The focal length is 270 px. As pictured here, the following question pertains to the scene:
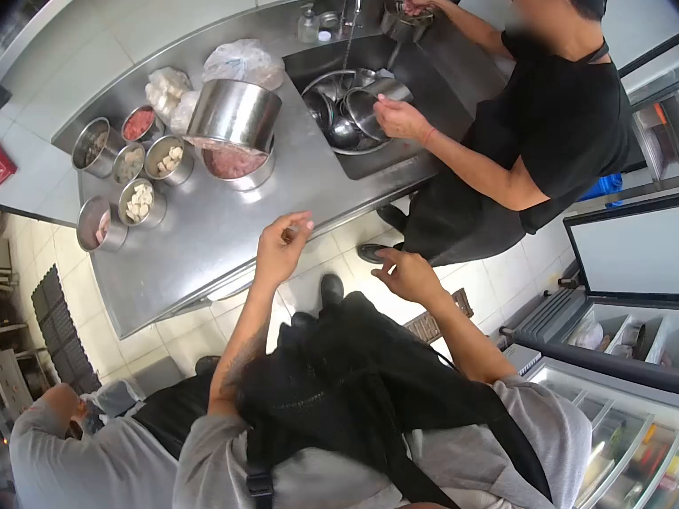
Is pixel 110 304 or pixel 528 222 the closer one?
pixel 528 222

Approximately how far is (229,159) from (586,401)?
181.5 centimetres

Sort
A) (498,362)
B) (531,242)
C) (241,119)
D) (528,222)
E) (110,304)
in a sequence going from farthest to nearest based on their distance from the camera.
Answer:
(531,242), (110,304), (528,222), (241,119), (498,362)

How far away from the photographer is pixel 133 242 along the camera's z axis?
64.4cm

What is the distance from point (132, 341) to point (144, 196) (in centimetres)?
140.7

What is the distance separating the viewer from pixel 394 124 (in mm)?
523

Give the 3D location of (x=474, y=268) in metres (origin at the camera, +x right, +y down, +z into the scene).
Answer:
(0.846, 0.080, 1.559)

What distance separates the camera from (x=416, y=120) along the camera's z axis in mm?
503

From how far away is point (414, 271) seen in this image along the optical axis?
45.9cm

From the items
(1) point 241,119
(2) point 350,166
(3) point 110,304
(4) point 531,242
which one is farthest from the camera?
(4) point 531,242

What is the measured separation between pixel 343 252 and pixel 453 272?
2.222 feet

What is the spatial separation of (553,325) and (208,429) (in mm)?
1703

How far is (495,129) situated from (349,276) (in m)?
1.147

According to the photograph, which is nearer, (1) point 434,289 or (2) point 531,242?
(1) point 434,289

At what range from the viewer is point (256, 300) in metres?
0.403

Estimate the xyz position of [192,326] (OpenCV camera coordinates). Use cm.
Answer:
(-86.5, 41.4, 138.1)

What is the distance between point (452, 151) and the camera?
0.476 meters

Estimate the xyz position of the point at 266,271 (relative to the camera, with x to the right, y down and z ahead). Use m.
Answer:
(-0.112, 0.025, 0.404)

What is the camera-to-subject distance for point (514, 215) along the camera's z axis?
0.527m

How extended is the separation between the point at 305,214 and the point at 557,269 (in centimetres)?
226.7

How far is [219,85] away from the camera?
1.308 feet

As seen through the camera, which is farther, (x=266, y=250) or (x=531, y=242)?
(x=531, y=242)

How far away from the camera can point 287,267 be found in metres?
0.412
